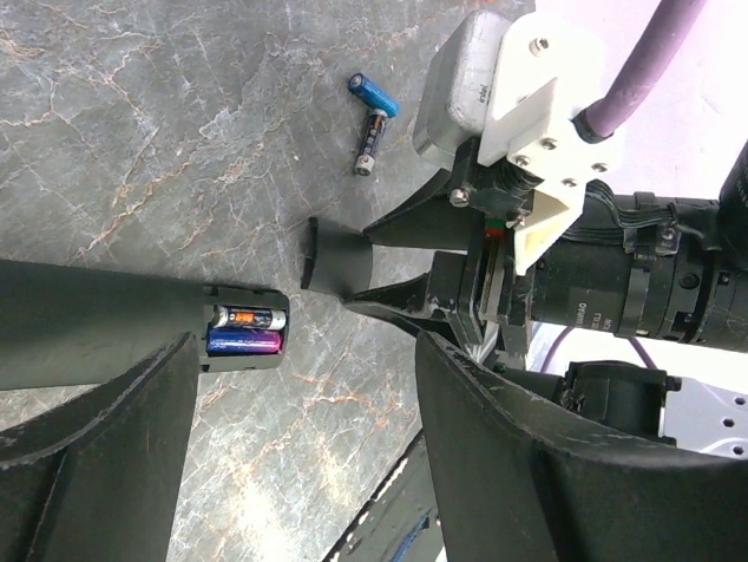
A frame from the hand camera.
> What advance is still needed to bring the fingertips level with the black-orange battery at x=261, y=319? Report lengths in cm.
5.1
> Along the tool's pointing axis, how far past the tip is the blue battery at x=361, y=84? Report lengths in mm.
187
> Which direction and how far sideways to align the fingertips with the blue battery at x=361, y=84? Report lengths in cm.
3.1 to the right
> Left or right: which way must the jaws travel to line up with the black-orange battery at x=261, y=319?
left
